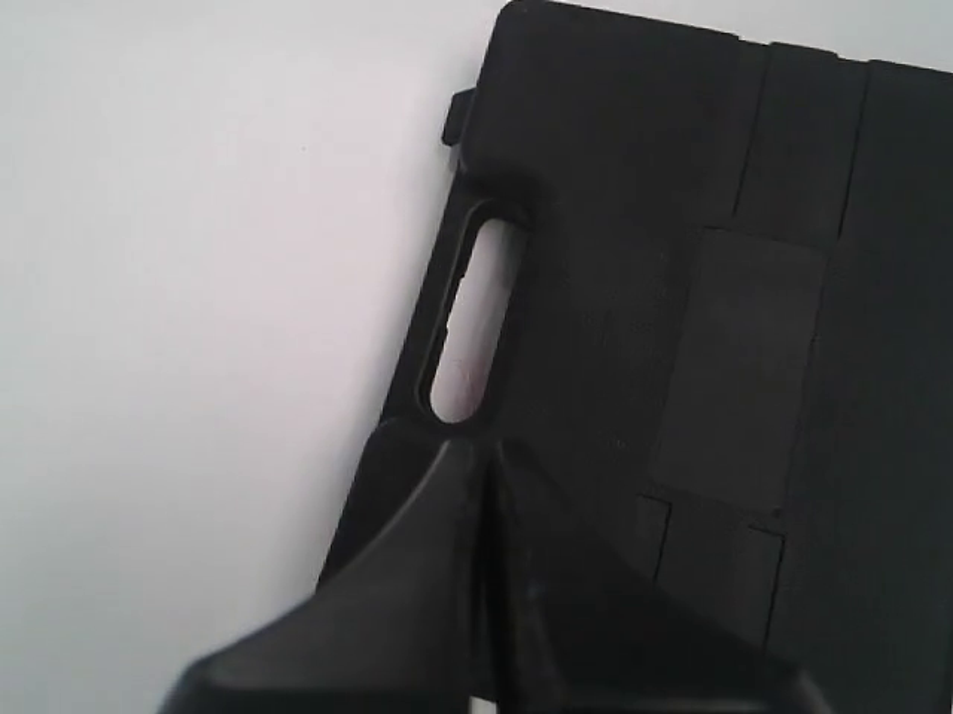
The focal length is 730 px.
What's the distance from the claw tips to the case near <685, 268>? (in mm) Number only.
181
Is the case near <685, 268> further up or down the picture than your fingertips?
up
